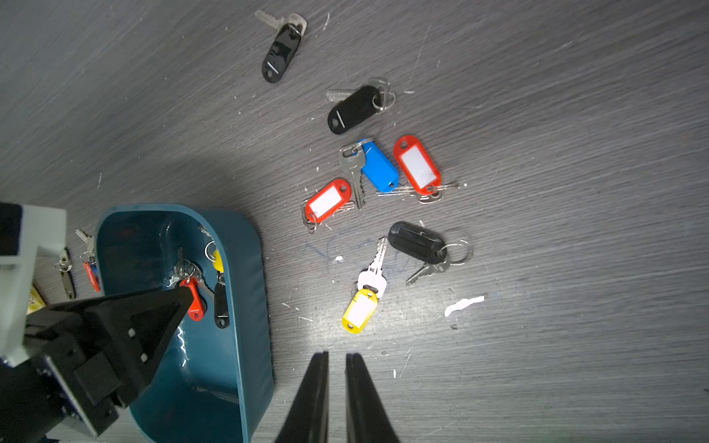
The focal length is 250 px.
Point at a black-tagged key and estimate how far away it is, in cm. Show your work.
Pixel: (417, 242)
Endpoints: (390, 229), (445, 255)
Span in the image = √((445 - 390)² + (255 - 229)²) = 61 px
Actual span ≈ 5.0 cm
Depth = focal length × actual span / span in the image = 250 × 5.0 / 61 = 20.5 cm
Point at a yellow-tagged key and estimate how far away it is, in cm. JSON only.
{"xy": [365, 302], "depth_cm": 23.2}
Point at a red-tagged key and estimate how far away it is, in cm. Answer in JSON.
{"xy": [422, 172], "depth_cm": 19.8}
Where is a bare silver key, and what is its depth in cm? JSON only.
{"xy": [353, 160], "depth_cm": 21.7}
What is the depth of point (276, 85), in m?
0.233
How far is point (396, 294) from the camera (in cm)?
22.7
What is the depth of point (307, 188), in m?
0.240
